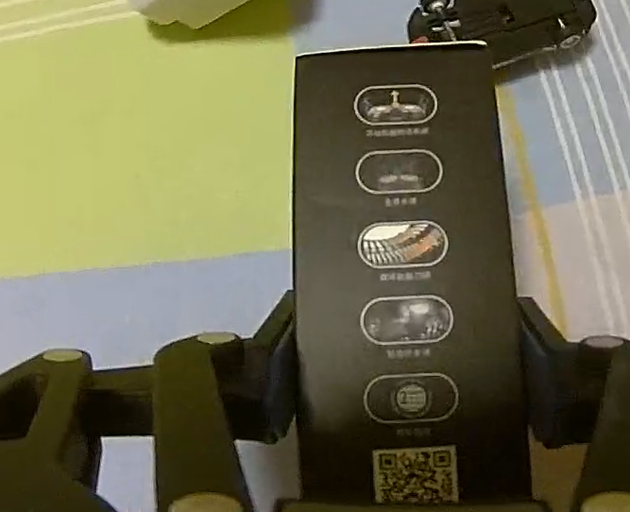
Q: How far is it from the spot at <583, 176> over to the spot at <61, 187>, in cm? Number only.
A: 18.0
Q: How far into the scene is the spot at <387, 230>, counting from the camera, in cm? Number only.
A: 12.9
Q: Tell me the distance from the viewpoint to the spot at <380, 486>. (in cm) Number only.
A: 12.1
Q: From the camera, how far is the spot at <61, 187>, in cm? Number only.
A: 23.6
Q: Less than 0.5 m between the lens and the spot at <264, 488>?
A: Yes.
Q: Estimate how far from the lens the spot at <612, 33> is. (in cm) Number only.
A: 24.0
